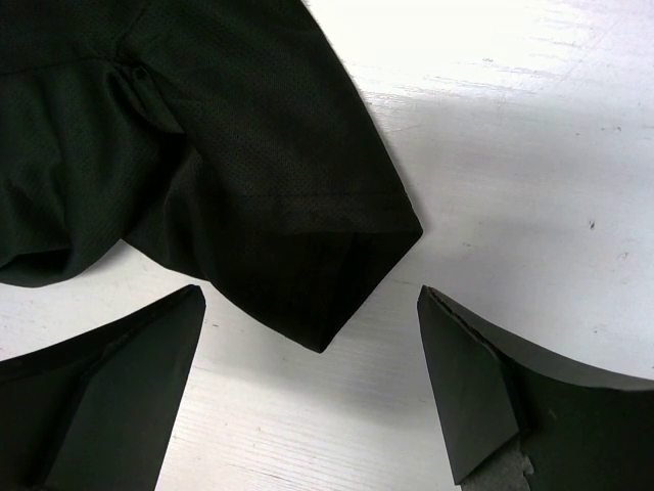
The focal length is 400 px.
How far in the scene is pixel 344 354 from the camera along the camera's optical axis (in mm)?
183

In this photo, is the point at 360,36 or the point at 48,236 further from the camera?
the point at 48,236

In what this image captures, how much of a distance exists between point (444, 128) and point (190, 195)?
0.096 meters

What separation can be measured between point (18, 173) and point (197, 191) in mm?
76

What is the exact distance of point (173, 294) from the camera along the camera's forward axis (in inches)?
5.13

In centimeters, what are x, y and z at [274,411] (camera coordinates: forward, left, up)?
(20.6, 2.7, -8.3)

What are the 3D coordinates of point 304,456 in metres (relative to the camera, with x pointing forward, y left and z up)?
(0.213, 0.012, -0.110)

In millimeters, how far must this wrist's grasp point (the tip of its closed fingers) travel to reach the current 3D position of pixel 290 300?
19

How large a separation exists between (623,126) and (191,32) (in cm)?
14.3

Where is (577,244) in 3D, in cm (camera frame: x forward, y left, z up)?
(14.3, -9.0, 0.2)

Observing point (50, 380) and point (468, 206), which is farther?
point (468, 206)

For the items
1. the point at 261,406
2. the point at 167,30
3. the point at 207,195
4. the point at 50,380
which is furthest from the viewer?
the point at 261,406

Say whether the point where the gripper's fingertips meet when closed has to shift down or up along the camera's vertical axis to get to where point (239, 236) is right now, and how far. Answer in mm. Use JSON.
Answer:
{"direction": "up", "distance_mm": 22}

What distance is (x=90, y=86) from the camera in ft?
0.454

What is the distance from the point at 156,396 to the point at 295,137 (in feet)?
0.299

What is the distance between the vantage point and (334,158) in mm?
139

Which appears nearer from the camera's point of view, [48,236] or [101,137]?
[101,137]

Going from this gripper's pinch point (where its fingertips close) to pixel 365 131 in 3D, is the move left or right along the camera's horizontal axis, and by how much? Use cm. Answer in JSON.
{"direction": "right", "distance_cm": 1.9}

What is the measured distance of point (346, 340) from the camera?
18.0cm

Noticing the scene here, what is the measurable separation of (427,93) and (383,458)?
0.564 feet

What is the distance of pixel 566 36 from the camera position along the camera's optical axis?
0.121 m

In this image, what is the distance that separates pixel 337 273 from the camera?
159 millimetres

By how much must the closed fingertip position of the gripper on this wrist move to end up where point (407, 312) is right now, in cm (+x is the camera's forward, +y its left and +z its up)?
(1.9, -4.0, -0.9)

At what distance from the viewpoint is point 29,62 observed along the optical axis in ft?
0.469

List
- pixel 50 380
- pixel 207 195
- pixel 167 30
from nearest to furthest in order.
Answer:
pixel 50 380 → pixel 167 30 → pixel 207 195

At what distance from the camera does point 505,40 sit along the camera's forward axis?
0.125 metres

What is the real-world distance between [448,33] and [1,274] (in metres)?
0.223
